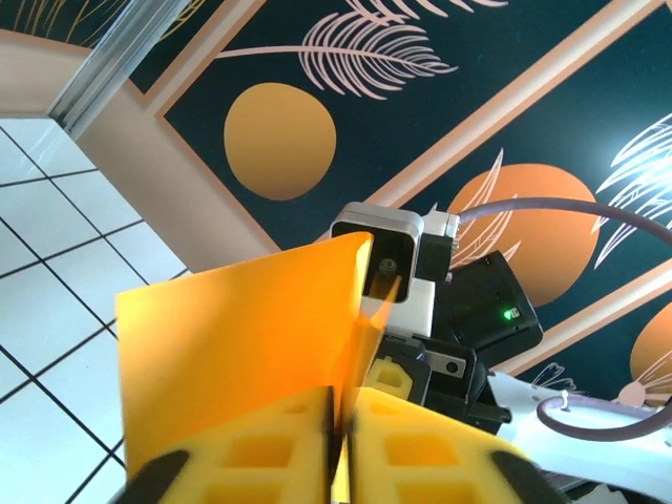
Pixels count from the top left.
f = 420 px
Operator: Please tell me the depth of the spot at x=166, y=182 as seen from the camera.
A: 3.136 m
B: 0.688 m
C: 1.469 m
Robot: B
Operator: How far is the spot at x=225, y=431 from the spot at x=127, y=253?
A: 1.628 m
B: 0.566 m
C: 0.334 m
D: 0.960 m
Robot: B
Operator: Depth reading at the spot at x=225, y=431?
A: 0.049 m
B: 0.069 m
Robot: B
